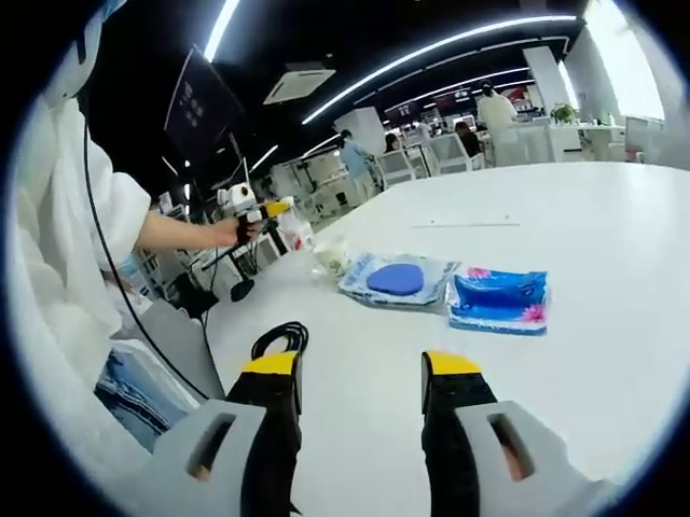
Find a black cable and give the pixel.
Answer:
(280, 339)

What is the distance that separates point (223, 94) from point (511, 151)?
5.390ft

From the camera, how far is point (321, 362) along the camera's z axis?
0.283 meters

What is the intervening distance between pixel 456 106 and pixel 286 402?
3.739 m

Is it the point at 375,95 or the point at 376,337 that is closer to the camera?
the point at 376,337

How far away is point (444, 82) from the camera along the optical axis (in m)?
4.266

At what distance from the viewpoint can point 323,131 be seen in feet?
16.314

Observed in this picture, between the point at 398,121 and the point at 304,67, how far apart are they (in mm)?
1778

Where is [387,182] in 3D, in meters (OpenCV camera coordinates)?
(0.449, -1.010, 3.196)

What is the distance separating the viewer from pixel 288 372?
0.081 metres

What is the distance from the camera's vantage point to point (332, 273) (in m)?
0.461

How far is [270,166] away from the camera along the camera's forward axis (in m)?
4.769

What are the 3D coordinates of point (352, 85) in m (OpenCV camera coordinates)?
(-0.100, -3.413, 3.757)

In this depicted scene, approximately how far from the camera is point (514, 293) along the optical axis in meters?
0.223

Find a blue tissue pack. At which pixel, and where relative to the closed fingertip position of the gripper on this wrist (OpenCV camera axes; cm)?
(498, 299), offset (16.4, 0.5, 11.0)

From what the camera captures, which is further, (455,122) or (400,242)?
(455,122)

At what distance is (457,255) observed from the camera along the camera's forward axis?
387 millimetres

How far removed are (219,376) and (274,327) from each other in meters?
0.152

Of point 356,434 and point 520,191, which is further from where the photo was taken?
point 520,191
